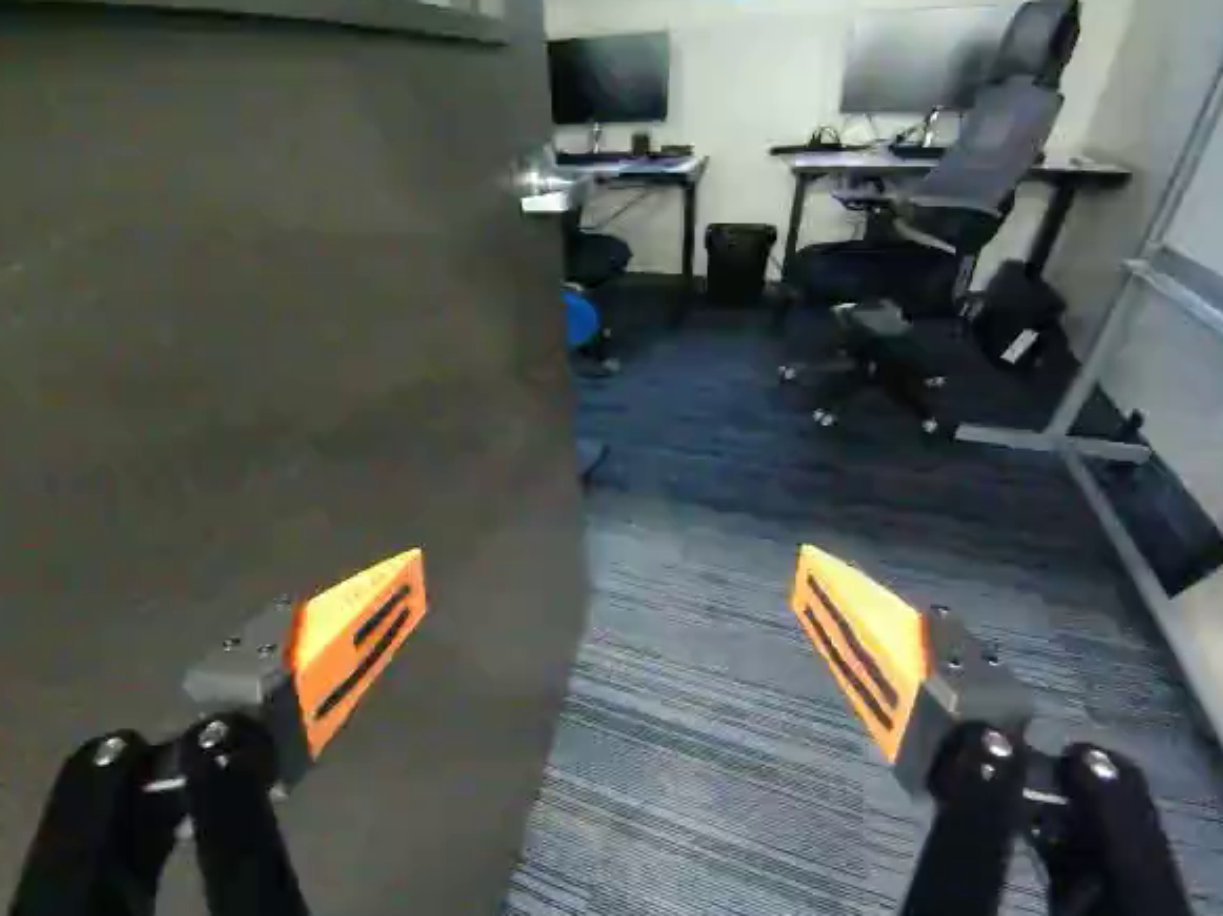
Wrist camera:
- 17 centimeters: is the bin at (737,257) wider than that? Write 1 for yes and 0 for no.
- 1
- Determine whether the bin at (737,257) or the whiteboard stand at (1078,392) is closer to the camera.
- Looks like the whiteboard stand.
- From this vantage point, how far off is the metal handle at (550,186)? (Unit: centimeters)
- Close to 65.2 centimeters.
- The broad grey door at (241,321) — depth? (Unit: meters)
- Depth: 0.273 meters.
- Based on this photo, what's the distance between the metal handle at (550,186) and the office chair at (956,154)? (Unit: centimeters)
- Around 171.7 centimeters.
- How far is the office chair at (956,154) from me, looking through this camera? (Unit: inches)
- The depth is 64.8 inches.
